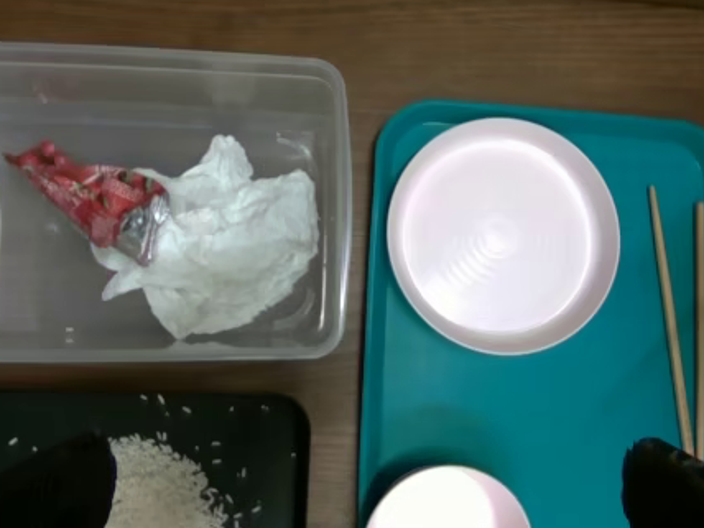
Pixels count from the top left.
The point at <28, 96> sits 394 mm from the camera.
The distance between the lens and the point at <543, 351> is 425 mm.
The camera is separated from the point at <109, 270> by 409 mm.
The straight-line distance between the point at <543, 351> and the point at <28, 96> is 434 mm.
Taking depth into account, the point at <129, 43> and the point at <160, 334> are 235 mm apart.
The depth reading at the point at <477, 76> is 449 mm.
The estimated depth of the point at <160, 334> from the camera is 400 mm.
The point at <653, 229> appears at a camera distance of 439 mm.
